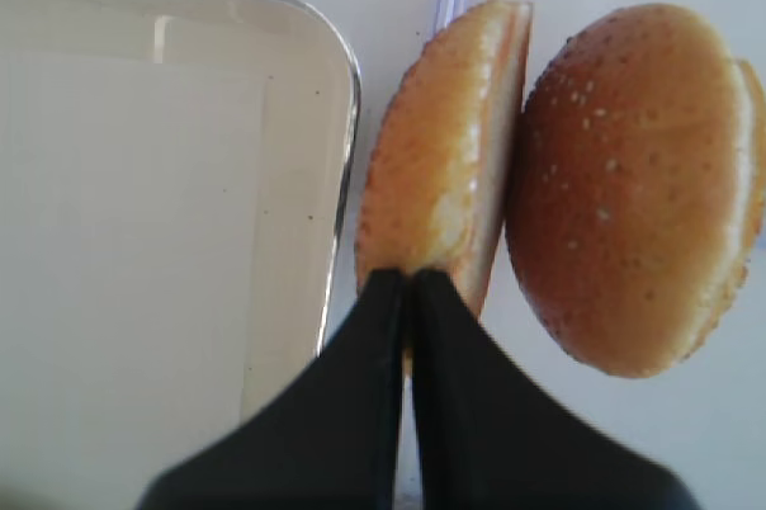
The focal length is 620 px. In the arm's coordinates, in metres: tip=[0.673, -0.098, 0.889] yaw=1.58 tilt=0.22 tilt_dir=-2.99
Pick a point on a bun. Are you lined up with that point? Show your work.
Bun: pixel (643, 164)
Where the gripper would land: (414, 212)
Offset right in the picture ≈ 0.048 m
Offset up in the picture ≈ 0.029 m
Picture right, in the arm's axes = (cos(yaw), sin(yaw)) = (cos(1.58), sin(1.58)) = (-0.009, 1.000)
Picture up, in the arm's axes = (-sin(yaw), cos(yaw)) = (-1.000, -0.009)
Move = offset right × picture right + offset up × picture up = 0.048 × (-0.009, 1.000) + 0.029 × (-1.000, -0.009) = (-0.029, 0.048) m
Target = tip + move = (0.673, -0.098) + (-0.029, 0.048) = (0.644, -0.050) m
Distance to move = √((-0.029)² + 0.048²) = 0.056 m
Lined up (within 0.02 m)? 0.056 ≥ 0.02, so no
